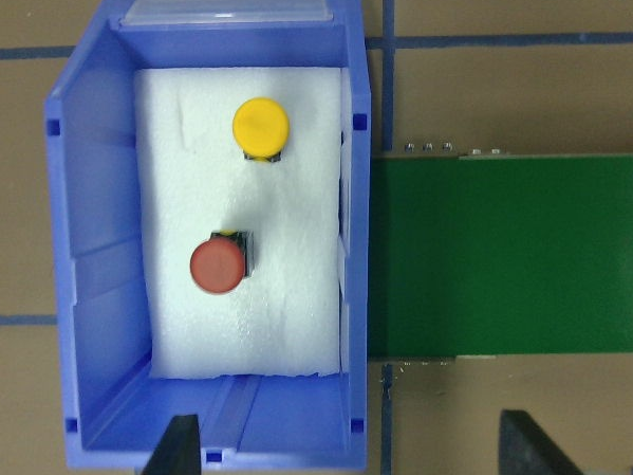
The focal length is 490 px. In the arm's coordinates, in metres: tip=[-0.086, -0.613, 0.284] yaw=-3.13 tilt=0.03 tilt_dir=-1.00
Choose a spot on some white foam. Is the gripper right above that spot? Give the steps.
White foam: pixel (275, 326)
Spot straight below the gripper: (329, 289)
Offset right in the picture ~ -0.046 m
Offset up in the picture ~ -0.032 m
Picture right, in the arm's axes = (cos(yaw), sin(yaw)) = (cos(-3.13), sin(-3.13)) = (-1.000, -0.012)
Picture up, in the arm's axes = (-sin(yaw), cos(yaw)) = (0.012, -1.000)
Move = offset right * picture right + offset up * picture up = -0.046 * (-1.000, -0.012) + (-0.032) * (0.012, -1.000) = (0.046, 0.033) m
New position = tip + move = (-0.086, -0.613) + (0.046, 0.033) = (-0.040, -0.580) m
Length of the move = sqrt(0.046**2 + 0.033**2) = 0.057 m
Lined up (within 0.02 m)? 0.057 >= 0.02, so no
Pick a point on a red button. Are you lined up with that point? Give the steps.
Red button: pixel (216, 262)
Spot straight below the gripper: (329, 289)
Offset right in the picture ~ -0.079 m
Offset up in the picture ~ 0.033 m
Picture right, in the arm's axes = (cos(yaw), sin(yaw)) = (cos(-3.13), sin(-3.13)) = (-1.000, -0.012)
Picture up, in the arm's axes = (-sin(yaw), cos(yaw)) = (0.012, -1.000)
Move = offset right * picture right + offset up * picture up = -0.079 * (-1.000, -0.012) + 0.033 * (0.012, -1.000) = (0.079, -0.032) m
New position = tip + move = (-0.086, -0.613) + (0.079, -0.032) = (-0.007, -0.645) m
Length of the move = sqrt(0.079**2 + (-0.032)**2) = 0.085 m
Lined up (within 0.02 m)? 0.085 >= 0.02, so no
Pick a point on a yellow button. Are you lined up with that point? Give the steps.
Yellow button: pixel (260, 125)
Spot straight below the gripper: (329, 289)
Offset right in the picture ~ -0.046 m
Offset up in the picture ~ 0.125 m
Picture right, in the arm's axes = (cos(yaw), sin(yaw)) = (cos(-3.13), sin(-3.13)) = (-1.000, -0.012)
Picture up, in the arm's axes = (-sin(yaw), cos(yaw)) = (0.012, -1.000)
Move = offset right * picture right + offset up * picture up = -0.046 * (-1.000, -0.012) + 0.125 * (0.012, -1.000) = (0.048, -0.124) m
New position = tip + move = (-0.086, -0.613) + (0.048, -0.124) = (-0.038, -0.737) m
Length of the move = sqrt(0.048**2 + (-0.124)**2) = 0.133 m
Lined up (within 0.02 m)? 0.133 >= 0.02, so no
